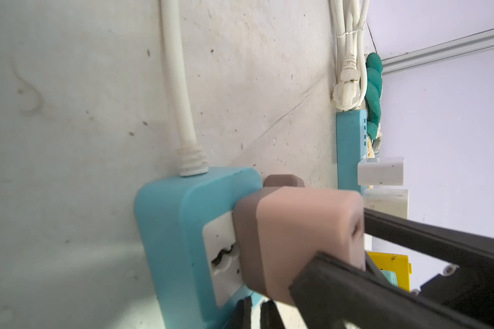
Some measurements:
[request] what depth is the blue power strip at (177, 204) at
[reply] The blue power strip at (177, 204) has a depth from the camera of 7.4 cm.
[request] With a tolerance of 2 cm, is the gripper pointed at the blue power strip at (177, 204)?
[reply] no
